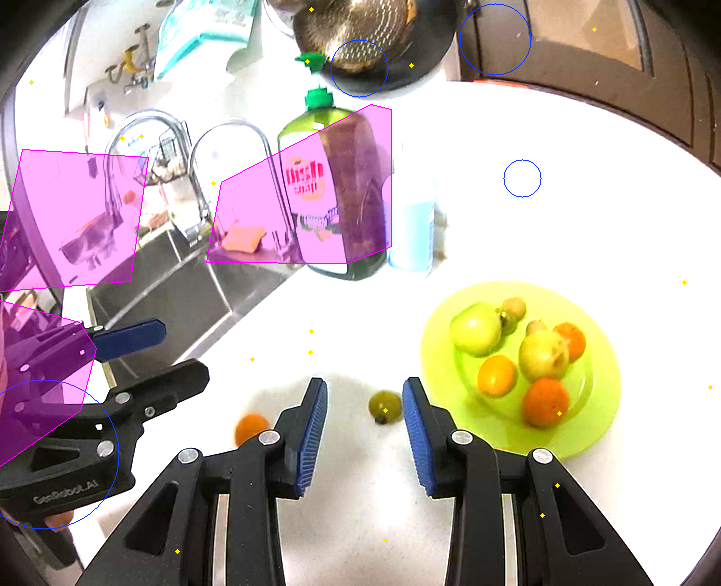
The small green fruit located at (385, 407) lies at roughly 20.7 centimeters from the camera.
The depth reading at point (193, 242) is 51.6 centimeters.
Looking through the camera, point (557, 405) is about 16.7 centimeters away.
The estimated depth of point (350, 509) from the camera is 16.7 centimeters.
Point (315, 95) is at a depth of 24.0 centimeters.
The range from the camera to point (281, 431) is 8.2 centimeters.
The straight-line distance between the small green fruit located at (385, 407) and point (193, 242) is 54.6 centimeters.
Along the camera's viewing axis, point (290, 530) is 15.4 centimeters out.
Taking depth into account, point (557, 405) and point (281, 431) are 19.9 centimeters apart.
